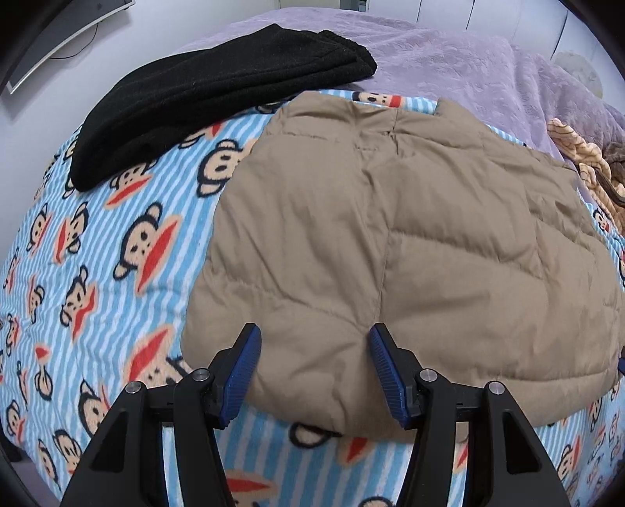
Q: What's the as-the-crow-flies distance from the point at 190,306 to the point at 311,238? Use centimeters.
A: About 8.5 cm
Q: Check whether the distance from the camera to the point at 311,238 is below 20 cm. Reply YES or NO.
A: YES
Q: Between the point at 484,98 and the point at 158,99, what's closest to the camera?
A: The point at 158,99
Q: Say the depth of the point at 172,341. Use centimeters.
A: About 15.7 cm
Q: Is the point at 190,306 out past 29 cm from the camera? Reply YES or NO.
A: NO
